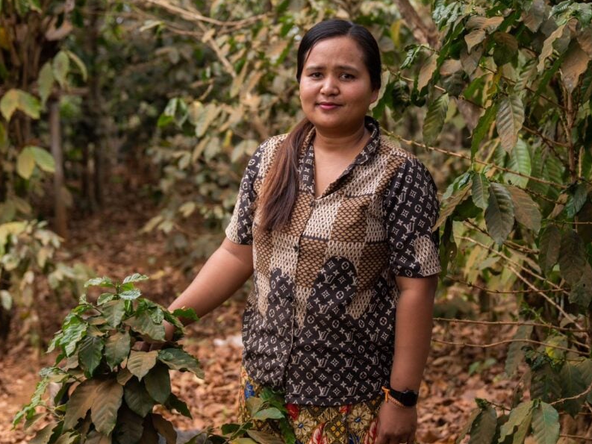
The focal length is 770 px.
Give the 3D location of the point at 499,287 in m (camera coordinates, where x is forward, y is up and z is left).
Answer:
(3.05, -0.26, -0.80)

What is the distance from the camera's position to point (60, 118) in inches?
334

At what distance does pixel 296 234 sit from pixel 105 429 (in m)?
0.58

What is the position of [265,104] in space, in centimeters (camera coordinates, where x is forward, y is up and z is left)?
(403, 61, 16)

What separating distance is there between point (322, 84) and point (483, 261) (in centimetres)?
111

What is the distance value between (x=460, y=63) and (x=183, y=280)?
4.15 metres

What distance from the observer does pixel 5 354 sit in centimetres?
443

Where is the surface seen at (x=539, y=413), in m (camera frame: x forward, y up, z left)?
(1.76, -0.44, -0.56)

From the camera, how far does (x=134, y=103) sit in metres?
7.38

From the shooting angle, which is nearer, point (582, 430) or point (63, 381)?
point (63, 381)

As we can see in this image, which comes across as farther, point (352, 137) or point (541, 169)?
point (541, 169)

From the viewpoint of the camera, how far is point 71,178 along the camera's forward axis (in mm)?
9843

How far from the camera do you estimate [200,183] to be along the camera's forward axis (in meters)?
5.48

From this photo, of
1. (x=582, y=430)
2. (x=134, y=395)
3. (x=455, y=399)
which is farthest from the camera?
(x=455, y=399)

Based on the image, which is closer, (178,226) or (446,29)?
(446,29)

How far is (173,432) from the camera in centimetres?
179

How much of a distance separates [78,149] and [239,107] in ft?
19.7

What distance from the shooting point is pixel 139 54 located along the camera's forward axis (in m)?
7.40

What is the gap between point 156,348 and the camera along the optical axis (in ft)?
5.85

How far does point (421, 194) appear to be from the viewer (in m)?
1.66

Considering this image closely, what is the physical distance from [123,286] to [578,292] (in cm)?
108

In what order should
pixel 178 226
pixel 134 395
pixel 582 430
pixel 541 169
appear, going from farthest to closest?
pixel 178 226 → pixel 582 430 → pixel 541 169 → pixel 134 395

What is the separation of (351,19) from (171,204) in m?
2.80
